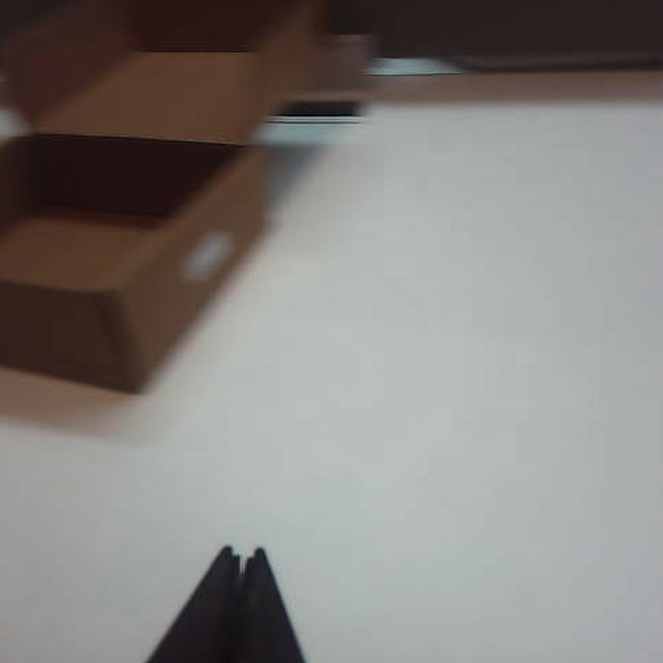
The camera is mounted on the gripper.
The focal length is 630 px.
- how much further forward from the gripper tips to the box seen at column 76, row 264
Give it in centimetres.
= 32
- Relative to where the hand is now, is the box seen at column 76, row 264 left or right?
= left
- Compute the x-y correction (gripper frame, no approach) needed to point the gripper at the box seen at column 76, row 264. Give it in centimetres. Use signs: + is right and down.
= [-15, 10]
